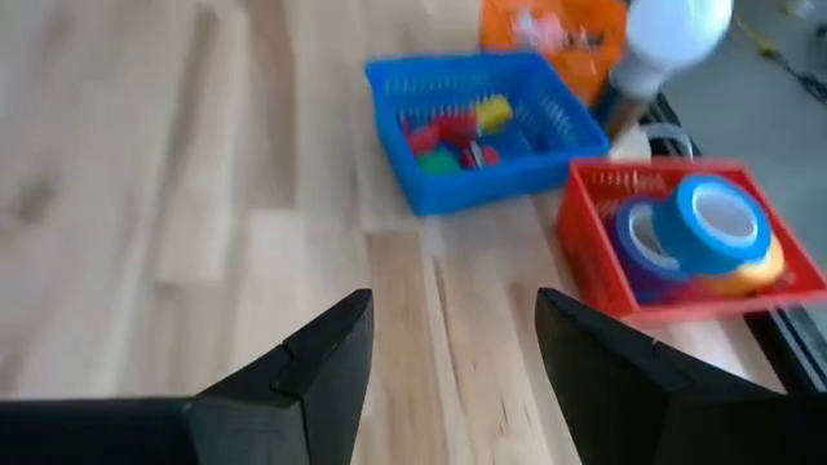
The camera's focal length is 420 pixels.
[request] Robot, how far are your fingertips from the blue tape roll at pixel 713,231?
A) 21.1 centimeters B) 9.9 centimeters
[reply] A) 21.1 centimeters
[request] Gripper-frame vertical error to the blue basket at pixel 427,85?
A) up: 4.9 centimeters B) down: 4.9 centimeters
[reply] A) up: 4.9 centimeters
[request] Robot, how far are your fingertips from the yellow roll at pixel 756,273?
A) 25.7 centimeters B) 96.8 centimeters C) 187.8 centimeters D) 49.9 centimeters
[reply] A) 25.7 centimeters
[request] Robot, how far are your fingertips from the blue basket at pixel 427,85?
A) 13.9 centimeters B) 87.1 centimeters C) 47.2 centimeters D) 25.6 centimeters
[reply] D) 25.6 centimeters
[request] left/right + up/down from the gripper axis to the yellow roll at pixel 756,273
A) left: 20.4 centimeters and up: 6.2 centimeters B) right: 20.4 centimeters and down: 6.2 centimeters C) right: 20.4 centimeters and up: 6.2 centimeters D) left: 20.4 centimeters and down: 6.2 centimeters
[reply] B) right: 20.4 centimeters and down: 6.2 centimeters
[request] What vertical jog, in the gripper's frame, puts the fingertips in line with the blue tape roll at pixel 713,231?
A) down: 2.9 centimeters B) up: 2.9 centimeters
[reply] A) down: 2.9 centimeters
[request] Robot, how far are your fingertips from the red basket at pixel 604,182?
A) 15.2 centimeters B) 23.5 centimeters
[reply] B) 23.5 centimeters
